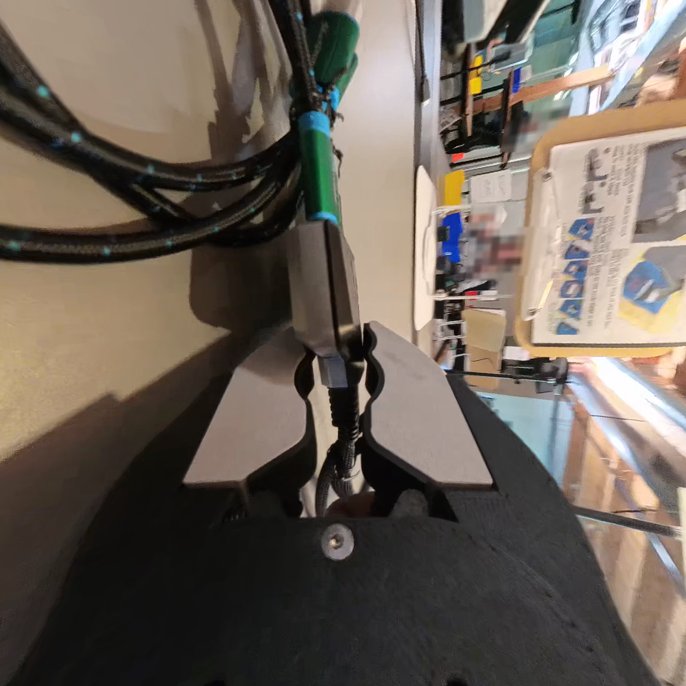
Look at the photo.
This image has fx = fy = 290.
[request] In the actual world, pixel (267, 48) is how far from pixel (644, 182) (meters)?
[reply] 0.521
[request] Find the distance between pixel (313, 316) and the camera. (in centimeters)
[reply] 8.8
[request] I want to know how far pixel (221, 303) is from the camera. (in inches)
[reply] 4.3
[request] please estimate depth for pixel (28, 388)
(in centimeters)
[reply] 6.3
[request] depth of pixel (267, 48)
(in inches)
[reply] 4.9
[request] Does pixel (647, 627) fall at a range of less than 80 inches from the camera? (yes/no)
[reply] no
